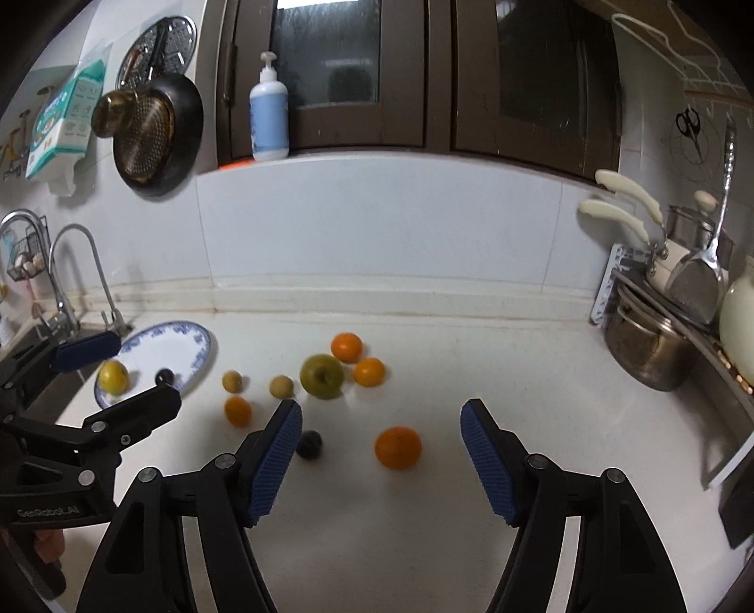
Input: Work out how far the pump bottle seen at (x=269, y=112) is from the camera's viewpoint. (Unit: centimeters) Roughly is fine.
Output: The depth is 32cm.
Input: Okay, the blue-patterned white plate seen at (x=174, y=346) versus the small dark fruit seen at (x=164, y=376): which one's closer to the camera?
Output: the small dark fruit
Input: How wide must the gripper open to fit around the green apple seen at (x=323, y=376) in centimeters? Roughly is fine.
Output: About 5cm across.
Input: Where along the depth axis is the green apple seen at (x=323, y=376), counting from the camera in centimeters? Roughly is fine.
Output: 30cm from the camera.
